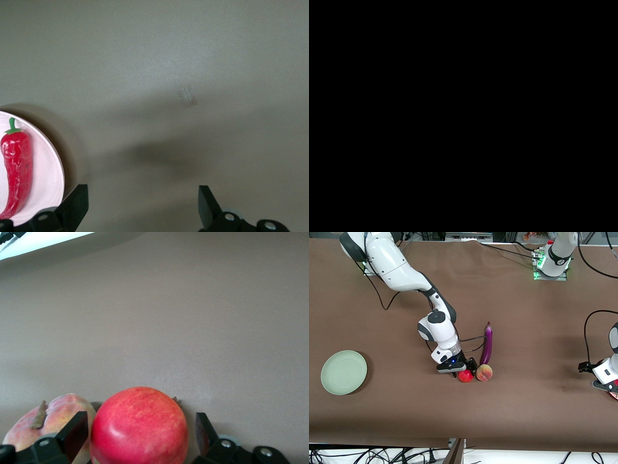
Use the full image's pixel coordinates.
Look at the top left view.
The lateral offset of the chili pepper near <15, 172> from the gripper fingertips is 0.184 m to the left.
Moving straight along its axis, the tool tip reaches the level of the chili pepper near <15, 172> after 0.090 m.
